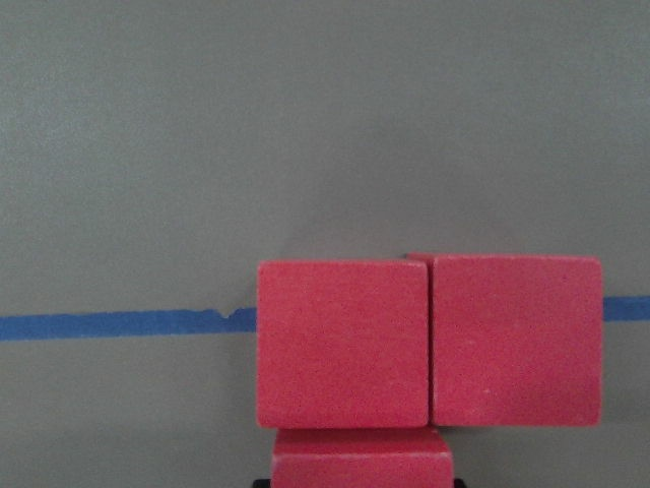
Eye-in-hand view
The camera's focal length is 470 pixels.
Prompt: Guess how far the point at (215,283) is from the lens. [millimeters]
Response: Roughly 189 millimeters

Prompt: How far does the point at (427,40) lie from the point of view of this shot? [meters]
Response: Roughly 0.191 meters

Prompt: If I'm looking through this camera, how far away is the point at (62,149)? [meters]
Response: Roughly 0.189 meters

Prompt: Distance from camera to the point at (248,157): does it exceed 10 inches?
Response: No

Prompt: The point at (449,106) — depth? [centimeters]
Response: Roughly 19.1 centimeters

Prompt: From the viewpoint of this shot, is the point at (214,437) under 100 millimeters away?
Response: No

